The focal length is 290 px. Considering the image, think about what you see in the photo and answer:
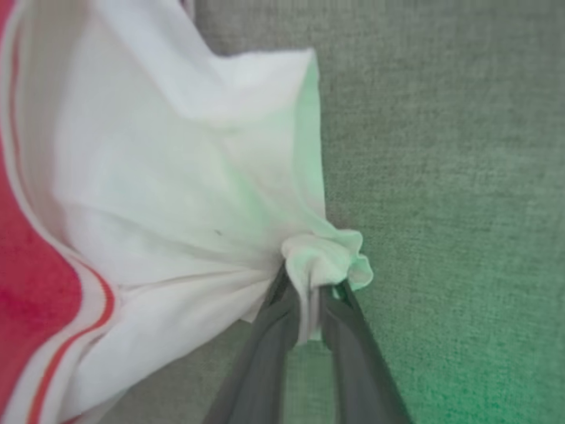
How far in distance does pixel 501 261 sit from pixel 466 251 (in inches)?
0.54

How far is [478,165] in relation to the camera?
0.305 ft

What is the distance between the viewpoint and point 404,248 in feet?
0.343

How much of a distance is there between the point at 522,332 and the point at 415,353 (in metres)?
0.038

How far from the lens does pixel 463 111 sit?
0.295 ft

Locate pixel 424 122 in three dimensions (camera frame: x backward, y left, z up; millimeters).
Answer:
(-93, -47, 30)

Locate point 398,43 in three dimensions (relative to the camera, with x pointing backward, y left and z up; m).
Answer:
(-0.089, -0.037, 0.053)

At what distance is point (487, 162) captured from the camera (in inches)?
3.62

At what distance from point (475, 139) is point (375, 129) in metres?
0.033

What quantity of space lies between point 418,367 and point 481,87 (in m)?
0.103

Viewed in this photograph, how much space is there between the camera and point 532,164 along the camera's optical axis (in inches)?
3.46

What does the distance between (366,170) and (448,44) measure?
0.047m

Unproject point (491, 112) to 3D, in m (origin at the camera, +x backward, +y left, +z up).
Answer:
(-0.088, -0.067, 0.032)

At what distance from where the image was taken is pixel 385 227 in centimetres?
10.7

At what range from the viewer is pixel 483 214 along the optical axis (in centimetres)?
9.7

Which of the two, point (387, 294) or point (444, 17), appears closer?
point (444, 17)

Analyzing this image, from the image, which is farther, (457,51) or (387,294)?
(387,294)

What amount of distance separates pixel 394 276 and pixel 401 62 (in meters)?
0.075

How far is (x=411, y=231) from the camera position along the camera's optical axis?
0.103 m

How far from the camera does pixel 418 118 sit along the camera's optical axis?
93 millimetres
